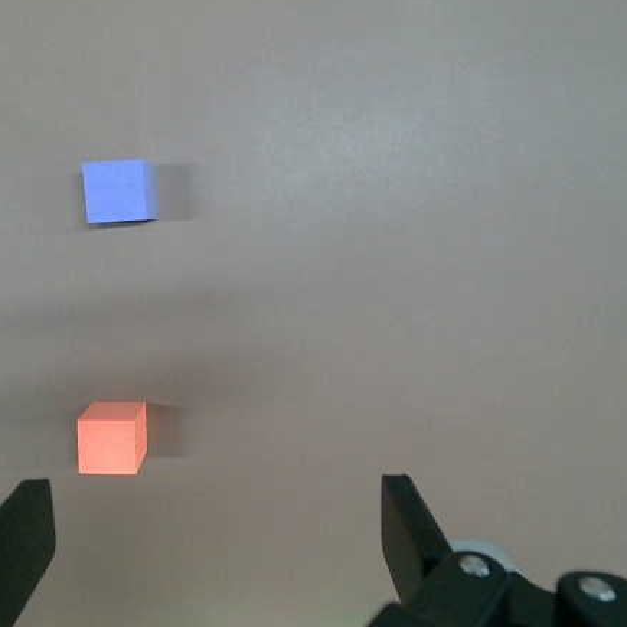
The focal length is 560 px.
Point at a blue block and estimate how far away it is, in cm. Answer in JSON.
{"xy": [117, 186], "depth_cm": 55.0}
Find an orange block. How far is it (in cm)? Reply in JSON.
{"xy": [111, 425], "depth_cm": 59.1}
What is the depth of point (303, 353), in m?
0.637
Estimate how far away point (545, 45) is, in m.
0.587
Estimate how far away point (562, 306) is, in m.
0.625
